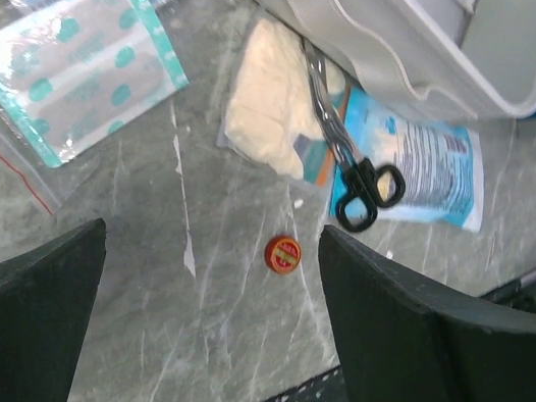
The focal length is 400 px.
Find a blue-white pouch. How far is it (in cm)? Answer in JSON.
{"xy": [87, 63], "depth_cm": 19.6}
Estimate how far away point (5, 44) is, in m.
0.179
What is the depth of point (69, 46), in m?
0.191
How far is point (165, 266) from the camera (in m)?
0.239
